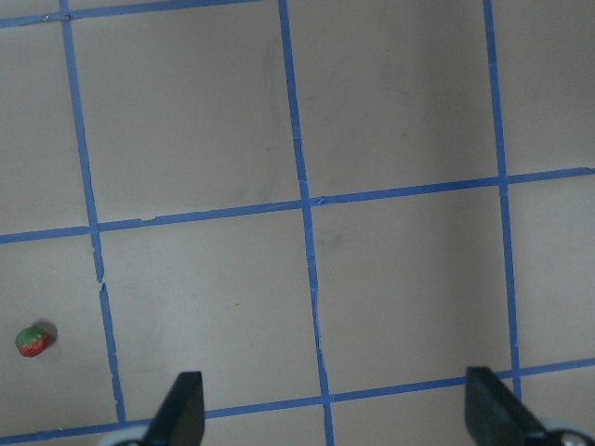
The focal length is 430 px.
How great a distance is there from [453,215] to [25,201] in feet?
1.613

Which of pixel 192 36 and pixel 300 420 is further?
pixel 300 420

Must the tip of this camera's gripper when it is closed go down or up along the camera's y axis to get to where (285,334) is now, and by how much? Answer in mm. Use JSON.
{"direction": "down", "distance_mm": 73}

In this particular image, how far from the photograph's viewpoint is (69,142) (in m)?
0.483

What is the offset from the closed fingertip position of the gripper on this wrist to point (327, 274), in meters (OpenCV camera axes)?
(0.022, 0.001, 0.348)

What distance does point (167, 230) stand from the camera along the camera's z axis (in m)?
0.496

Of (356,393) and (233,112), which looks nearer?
(233,112)

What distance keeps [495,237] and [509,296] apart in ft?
0.246

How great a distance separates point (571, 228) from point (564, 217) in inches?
0.60

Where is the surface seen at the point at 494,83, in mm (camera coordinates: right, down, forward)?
(227, -165, 501)

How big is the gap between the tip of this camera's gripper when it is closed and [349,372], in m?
0.380

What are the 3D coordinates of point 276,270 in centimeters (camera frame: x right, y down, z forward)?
(-2.6, 5.4, 50.5)

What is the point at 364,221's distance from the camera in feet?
1.661

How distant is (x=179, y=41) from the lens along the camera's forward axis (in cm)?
48.1

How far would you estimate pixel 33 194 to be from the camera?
19.08 inches

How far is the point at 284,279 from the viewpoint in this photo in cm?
50.6

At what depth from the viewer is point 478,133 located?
50.5cm

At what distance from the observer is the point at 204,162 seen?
1.614 ft

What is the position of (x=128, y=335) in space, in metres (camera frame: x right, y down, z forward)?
(-0.198, 0.129, 0.502)

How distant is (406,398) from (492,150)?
31.5cm

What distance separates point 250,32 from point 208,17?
0.161ft

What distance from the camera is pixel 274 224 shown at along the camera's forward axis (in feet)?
1.645

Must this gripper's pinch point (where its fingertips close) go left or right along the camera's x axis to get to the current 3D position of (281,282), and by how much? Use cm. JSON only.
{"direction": "left", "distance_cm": 3.3}

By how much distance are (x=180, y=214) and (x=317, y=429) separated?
306mm
